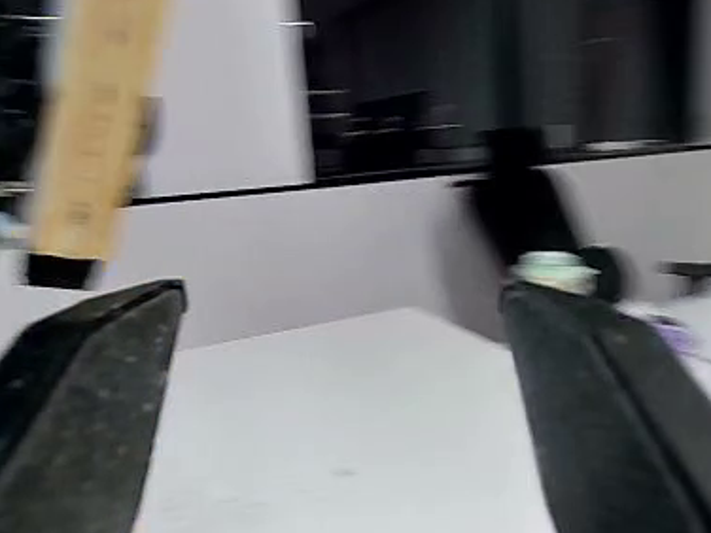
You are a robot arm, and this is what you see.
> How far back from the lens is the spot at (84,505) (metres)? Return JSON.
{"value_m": 0.067}
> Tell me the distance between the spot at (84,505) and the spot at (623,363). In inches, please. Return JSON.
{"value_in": 2.5}
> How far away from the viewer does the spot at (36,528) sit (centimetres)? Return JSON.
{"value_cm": 6.0}
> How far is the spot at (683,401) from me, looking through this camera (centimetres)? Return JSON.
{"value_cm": 5.9}
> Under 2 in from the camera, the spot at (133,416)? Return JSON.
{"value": false}
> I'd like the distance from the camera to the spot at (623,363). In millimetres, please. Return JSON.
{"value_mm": 64}
